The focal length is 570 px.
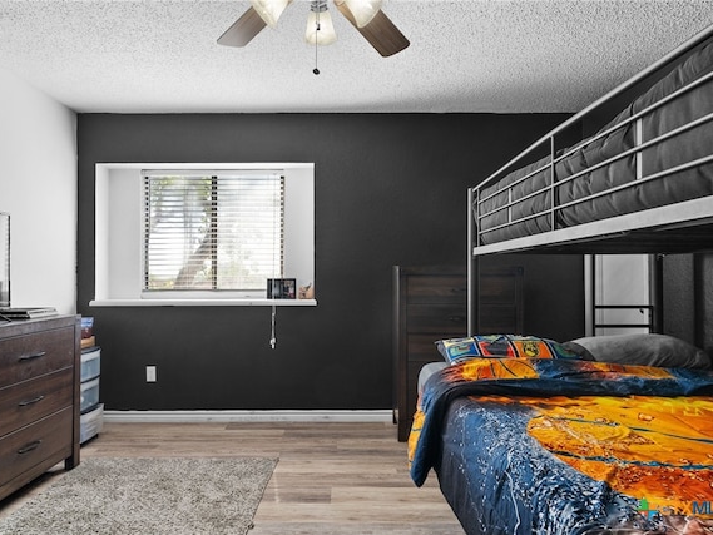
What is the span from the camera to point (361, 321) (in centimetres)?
437

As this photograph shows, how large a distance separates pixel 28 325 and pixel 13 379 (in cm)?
27

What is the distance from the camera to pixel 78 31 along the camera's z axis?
2891 millimetres

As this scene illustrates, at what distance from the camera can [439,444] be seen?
2271 mm

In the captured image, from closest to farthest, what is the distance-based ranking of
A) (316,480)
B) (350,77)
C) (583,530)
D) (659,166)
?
(583,530), (659,166), (316,480), (350,77)

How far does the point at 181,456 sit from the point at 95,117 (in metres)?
2.64

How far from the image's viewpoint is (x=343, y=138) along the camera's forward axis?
4401 millimetres

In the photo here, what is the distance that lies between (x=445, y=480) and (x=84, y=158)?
12.0ft

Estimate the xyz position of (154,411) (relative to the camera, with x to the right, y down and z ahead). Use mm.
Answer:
(-1532, 1094, 4302)

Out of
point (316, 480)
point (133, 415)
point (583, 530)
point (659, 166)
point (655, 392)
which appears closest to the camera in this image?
point (583, 530)

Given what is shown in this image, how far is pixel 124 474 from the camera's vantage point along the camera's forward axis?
3115mm

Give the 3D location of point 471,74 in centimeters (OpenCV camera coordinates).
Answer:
(72, -121, 360)

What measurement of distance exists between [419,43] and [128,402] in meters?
3.29

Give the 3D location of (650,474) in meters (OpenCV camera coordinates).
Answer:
(0.67, 0.47, 1.32)

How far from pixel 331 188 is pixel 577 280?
203 centimetres

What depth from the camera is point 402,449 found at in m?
3.65

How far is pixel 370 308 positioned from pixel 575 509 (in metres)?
3.26

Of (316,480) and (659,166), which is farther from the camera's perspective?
(316,480)

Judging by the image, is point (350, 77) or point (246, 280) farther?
point (246, 280)

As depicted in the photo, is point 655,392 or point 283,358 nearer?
point 655,392

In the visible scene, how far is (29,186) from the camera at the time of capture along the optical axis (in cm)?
363

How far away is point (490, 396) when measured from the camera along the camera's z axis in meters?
2.22

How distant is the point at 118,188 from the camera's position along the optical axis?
4.54 meters
